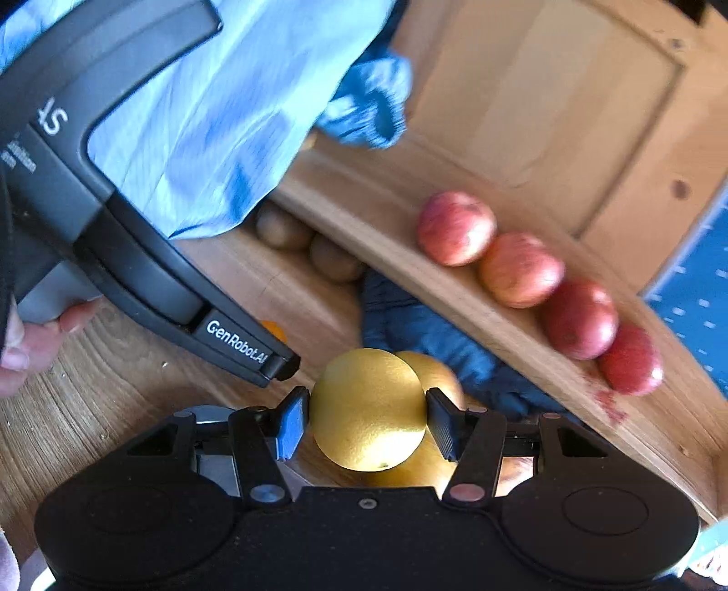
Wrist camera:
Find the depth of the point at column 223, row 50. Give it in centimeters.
Maybe 17.0 cm.
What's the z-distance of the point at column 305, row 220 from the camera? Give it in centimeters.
Close to 29.4 cm.
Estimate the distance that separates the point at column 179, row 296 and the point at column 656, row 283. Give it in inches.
~14.4 in
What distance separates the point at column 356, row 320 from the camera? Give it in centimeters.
It's roughly 28.9 cm from the lens.
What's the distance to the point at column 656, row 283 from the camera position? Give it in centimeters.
Roughly 24.1 cm from the viewpoint.
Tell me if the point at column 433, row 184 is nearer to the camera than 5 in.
no
